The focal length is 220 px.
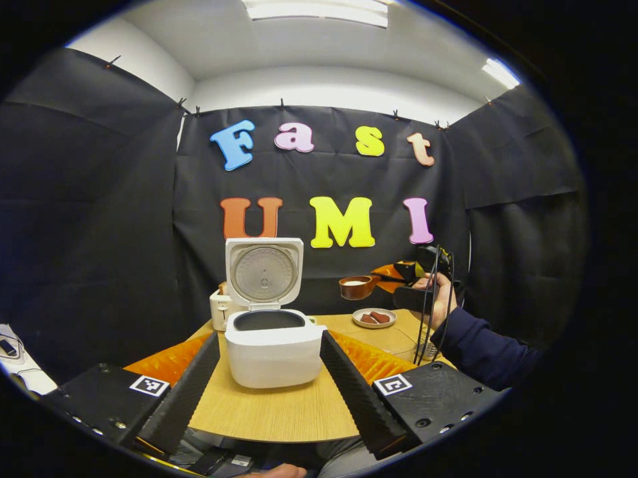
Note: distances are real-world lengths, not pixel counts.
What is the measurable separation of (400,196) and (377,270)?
0.86 metres

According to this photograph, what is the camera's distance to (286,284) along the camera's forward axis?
640 millimetres

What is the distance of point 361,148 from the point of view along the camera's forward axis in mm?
1172

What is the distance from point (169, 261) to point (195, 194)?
1.392 feet

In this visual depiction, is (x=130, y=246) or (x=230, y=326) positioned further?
(x=130, y=246)

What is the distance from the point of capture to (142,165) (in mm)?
667

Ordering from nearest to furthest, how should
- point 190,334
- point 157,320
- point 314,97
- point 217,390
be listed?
point 217,390 < point 157,320 < point 190,334 < point 314,97

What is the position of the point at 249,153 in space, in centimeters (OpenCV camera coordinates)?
(-37.0, -55.9, 105.9)

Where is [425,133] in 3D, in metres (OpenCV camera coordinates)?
(0.835, -0.866, 1.246)

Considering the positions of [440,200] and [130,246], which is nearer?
[130,246]

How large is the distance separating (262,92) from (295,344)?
1634mm

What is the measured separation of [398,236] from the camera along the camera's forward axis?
1.16 metres

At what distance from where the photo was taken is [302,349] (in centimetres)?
36.7

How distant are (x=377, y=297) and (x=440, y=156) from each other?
1.18 m

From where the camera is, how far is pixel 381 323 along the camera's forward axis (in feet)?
2.73

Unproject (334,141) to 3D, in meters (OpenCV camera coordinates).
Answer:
(0.120, -0.665, 1.153)

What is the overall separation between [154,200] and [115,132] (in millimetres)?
450

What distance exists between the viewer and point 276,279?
62.7cm

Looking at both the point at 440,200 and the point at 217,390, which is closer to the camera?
the point at 217,390

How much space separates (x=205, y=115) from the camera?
3.227ft

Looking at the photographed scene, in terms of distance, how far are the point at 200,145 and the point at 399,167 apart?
1.21 metres

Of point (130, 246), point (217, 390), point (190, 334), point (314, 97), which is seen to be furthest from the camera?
point (314, 97)

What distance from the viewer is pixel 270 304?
0.63 metres
